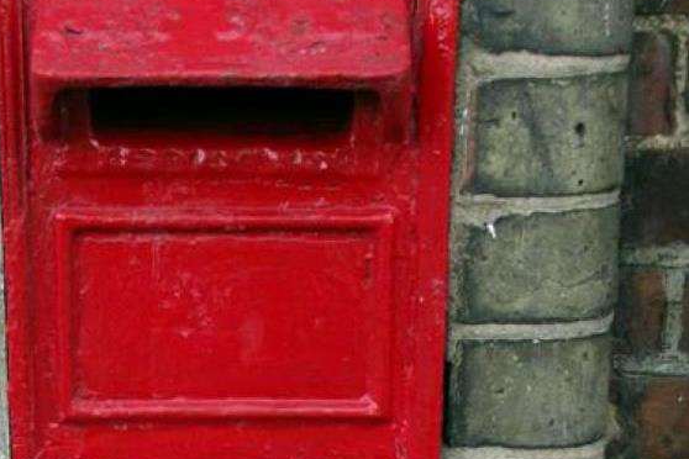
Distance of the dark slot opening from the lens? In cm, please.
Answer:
around 103.7 centimetres
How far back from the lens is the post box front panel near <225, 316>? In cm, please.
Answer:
around 103.2 centimetres
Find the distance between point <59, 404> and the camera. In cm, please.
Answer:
around 104.8 centimetres
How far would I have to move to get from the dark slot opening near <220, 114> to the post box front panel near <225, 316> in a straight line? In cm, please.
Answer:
around 11.7 centimetres
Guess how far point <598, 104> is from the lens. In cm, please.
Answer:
around 102.1 centimetres
